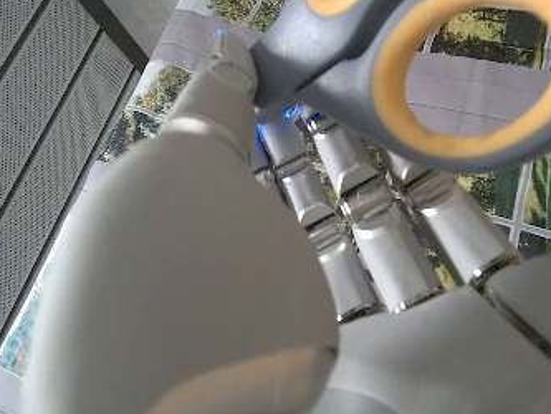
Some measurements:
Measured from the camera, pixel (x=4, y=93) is 1.26 meters away.
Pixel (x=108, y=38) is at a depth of 1.53 meters.
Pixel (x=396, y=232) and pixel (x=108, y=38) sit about 1.69 meters from each other.
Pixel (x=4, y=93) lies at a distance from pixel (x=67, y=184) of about 0.33 meters.
